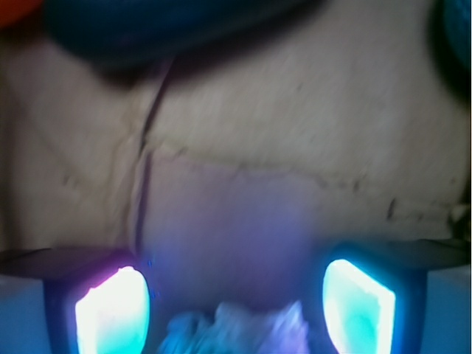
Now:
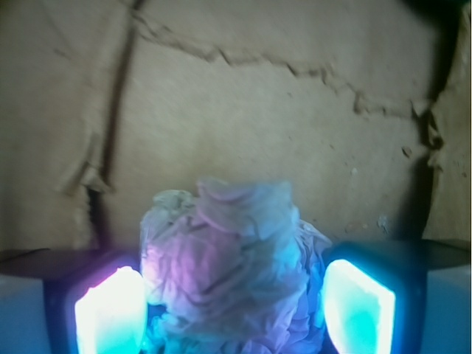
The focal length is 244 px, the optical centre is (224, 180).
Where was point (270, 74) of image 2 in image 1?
[296, 189]
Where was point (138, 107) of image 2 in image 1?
[158, 230]
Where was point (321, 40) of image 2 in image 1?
[352, 147]
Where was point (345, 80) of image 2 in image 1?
[378, 188]
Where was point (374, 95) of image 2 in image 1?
[409, 201]
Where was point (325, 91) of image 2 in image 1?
[356, 201]
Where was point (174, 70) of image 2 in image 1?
[194, 191]
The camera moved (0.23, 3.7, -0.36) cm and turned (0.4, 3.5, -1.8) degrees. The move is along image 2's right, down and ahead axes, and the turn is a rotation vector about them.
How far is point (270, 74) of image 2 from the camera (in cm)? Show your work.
Match in image 1: (296, 189)
Lens distortion: small
Corrected for the turn = (296, 189) rotated by (-0.4, -3.5, 1.8) degrees = (280, 193)
Parallax in y = 193 - 74 = 119 px
Pixels from centre = 193 - 180 = 13 px
Depth = (focal length · move down - pixels from centre · move ahead) / parallax = (244 · 3.7 - 13 · (-0.36)) / 119 = (902.8 - (-4.68)) / 119 = 907.48 / 119 = 7.6 cm
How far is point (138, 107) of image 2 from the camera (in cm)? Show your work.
Match in image 1: (158, 230)
Lens distortion: small
Corrected for the turn = (158, 230) rotated by (-0.4, -3.5, 1.8) degrees = (140, 230)
Parallax in y = 230 - 107 = 123 px
Pixels from centre = 230 - 180 = 50 px
Depth = (focal length · move down - pixels from centre · move ahead) / parallax = (244 · 3.7 - 50 · (-0.36)) / 123 = (902.8 - (-18)) / 123 = 920.8 / 123 = 7.5 cm
